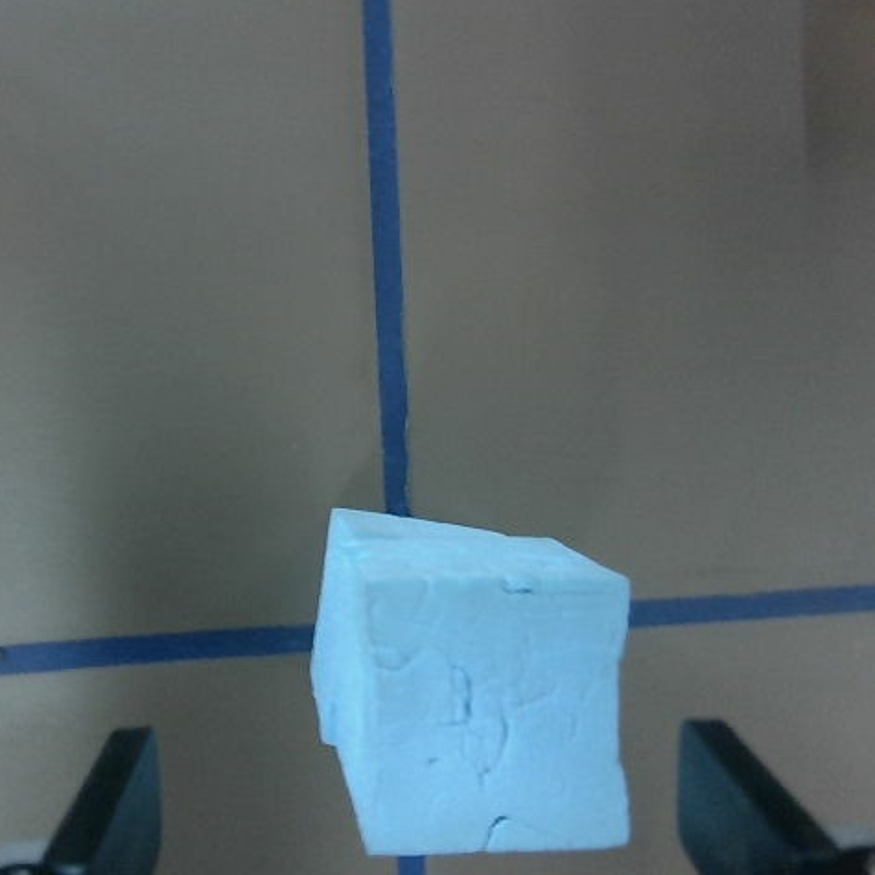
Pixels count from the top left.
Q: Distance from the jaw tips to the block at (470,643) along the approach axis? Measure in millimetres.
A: About 27 mm, forward only.
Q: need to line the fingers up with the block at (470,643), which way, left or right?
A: Should be right.
